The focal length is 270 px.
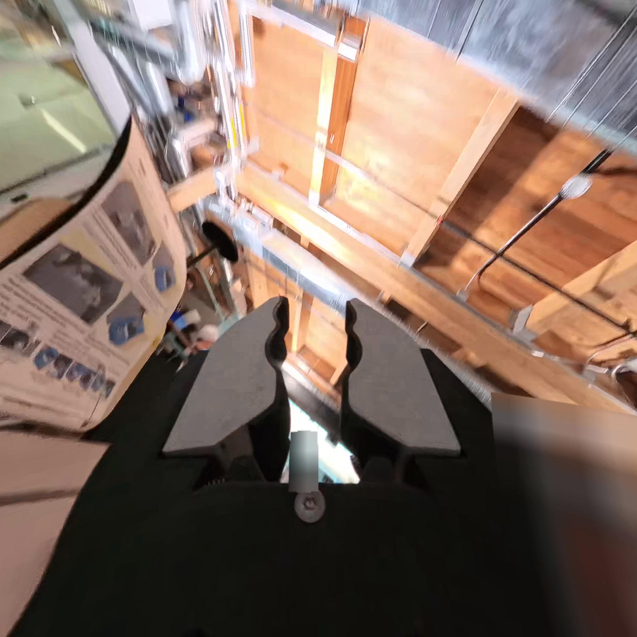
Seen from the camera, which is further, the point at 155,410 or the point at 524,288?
the point at 524,288

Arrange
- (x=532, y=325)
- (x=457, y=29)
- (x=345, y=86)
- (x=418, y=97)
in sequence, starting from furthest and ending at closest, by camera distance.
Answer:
(x=532, y=325)
(x=345, y=86)
(x=418, y=97)
(x=457, y=29)

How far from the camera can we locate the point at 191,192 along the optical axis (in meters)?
3.054

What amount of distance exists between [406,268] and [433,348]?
89.4 cm

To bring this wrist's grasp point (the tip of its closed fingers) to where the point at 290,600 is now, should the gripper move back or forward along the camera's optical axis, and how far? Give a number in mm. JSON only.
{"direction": "back", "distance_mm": 104}

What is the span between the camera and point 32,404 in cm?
33.5

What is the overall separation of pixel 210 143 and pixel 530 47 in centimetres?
333.2

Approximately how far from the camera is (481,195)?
7.246ft

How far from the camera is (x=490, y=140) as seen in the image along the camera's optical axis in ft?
5.584

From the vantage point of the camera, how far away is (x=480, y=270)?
2590mm

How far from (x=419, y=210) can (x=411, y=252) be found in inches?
16.89

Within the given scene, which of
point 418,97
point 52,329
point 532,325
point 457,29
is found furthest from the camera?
point 532,325

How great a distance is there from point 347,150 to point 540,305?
7.688ft

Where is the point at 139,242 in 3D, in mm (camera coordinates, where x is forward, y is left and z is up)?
(433, 289, 123)

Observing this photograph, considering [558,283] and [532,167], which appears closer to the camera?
[532,167]

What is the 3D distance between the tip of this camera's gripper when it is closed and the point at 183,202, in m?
3.520

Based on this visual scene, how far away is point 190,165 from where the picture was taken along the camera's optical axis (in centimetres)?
309.8

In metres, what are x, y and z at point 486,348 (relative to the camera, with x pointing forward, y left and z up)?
(2.556, -1.607, -0.287)

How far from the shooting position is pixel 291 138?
3.025 m

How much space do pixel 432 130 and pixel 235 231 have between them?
8.092ft

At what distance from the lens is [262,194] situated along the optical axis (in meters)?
3.121

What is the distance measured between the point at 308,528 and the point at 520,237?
9.288 feet

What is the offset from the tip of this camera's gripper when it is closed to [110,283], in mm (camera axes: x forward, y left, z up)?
(253, 309, 43)

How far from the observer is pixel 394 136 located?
2337mm

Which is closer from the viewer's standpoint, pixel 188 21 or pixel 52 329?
pixel 52 329

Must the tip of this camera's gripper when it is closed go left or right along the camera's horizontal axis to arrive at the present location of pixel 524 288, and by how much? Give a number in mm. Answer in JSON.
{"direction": "right", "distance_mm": 1928}

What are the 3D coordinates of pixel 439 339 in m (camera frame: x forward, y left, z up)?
(3.685, -1.663, -0.291)
